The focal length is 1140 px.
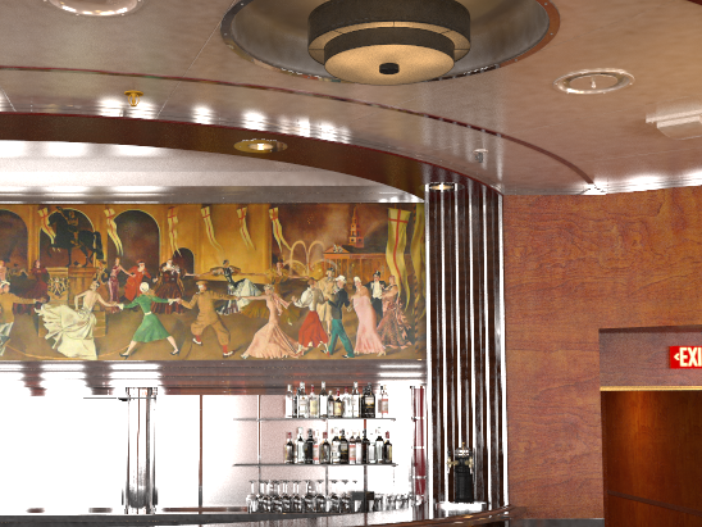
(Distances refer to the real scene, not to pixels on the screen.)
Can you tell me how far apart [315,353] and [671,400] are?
5.40m

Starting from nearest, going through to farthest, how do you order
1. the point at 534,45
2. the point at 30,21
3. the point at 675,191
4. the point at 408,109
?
the point at 30,21 < the point at 534,45 < the point at 408,109 < the point at 675,191

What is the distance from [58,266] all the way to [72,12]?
4507 mm

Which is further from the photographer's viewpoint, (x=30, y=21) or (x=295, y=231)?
(x=295, y=231)

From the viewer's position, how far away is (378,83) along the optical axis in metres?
5.94

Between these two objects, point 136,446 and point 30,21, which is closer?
point 30,21

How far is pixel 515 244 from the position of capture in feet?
30.7

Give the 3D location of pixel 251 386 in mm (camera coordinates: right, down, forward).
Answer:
(-826, 1024, 9400)

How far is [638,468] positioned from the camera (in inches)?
566

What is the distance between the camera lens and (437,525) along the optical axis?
7.45m

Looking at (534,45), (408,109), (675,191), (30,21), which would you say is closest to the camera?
(30,21)

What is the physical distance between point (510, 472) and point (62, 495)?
3739 millimetres

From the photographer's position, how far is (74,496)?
9.45 meters

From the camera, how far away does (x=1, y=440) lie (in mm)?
9496

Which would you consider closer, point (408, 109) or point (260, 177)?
point (408, 109)

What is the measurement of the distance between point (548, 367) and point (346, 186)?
225cm

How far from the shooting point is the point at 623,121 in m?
7.35

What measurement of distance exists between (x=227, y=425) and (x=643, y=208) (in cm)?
388

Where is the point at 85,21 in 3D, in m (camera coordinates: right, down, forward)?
(-1.27, -1.16, 5.47)

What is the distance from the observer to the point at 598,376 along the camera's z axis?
363 inches

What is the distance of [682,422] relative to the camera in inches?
498

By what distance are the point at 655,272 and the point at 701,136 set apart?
6.07 feet

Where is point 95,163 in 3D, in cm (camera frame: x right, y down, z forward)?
(-208, -81, 927)
